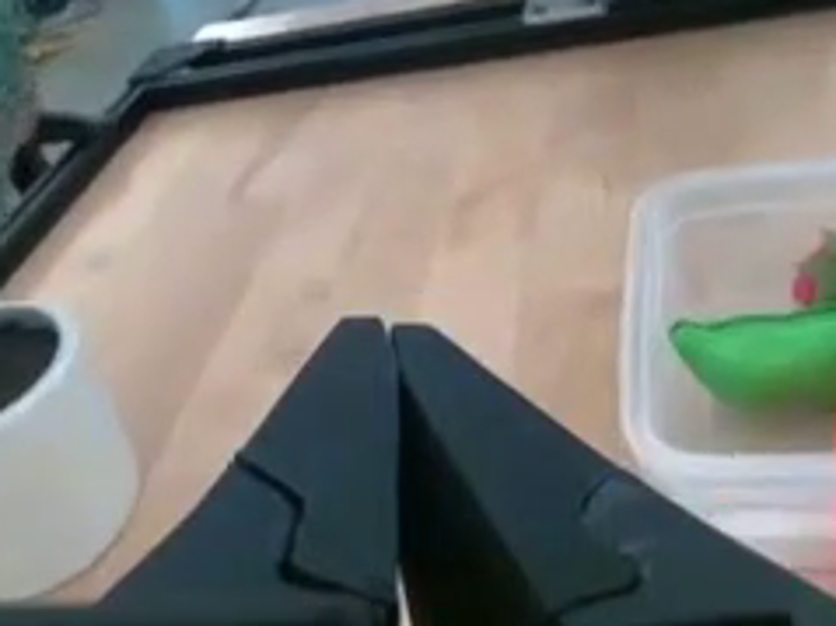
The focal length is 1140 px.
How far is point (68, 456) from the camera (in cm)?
41.5
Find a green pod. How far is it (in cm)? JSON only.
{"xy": [771, 361], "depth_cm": 37.8}
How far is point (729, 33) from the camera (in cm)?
69.9
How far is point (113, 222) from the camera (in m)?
0.71
